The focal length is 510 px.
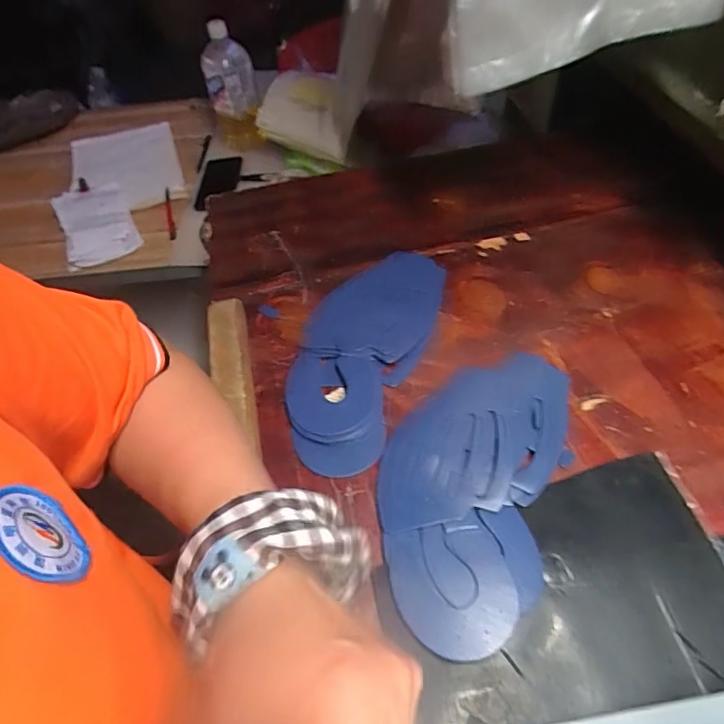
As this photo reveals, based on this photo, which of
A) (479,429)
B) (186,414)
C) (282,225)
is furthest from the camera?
(282,225)

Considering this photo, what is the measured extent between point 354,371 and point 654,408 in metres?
0.26

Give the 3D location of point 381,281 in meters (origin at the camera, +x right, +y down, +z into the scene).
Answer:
(0.021, -0.084, 0.527)

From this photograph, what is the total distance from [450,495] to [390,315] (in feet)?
0.62

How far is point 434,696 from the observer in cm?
31.1

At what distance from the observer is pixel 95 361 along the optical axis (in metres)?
0.27

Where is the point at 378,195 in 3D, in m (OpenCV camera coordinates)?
(0.020, -0.202, 0.613)

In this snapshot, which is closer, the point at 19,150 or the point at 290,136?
the point at 290,136

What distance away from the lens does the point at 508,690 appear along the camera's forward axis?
312mm

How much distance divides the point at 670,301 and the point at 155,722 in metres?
0.53

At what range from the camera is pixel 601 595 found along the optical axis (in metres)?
0.34

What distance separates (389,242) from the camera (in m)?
0.57

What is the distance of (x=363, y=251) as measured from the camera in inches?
22.56

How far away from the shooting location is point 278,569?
21.3 cm

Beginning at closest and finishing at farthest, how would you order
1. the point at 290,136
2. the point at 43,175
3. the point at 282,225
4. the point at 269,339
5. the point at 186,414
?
1. the point at 186,414
2. the point at 269,339
3. the point at 282,225
4. the point at 290,136
5. the point at 43,175

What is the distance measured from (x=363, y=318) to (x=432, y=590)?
9.95 inches

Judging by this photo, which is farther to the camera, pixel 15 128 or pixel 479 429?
pixel 15 128

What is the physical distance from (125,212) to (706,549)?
0.97 m

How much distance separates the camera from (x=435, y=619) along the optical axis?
1.085 feet

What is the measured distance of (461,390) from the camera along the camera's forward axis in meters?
0.44

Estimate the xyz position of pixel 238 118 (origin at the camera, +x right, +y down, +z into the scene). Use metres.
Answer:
(-0.240, -0.473, 0.982)

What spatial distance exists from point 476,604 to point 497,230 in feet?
1.32
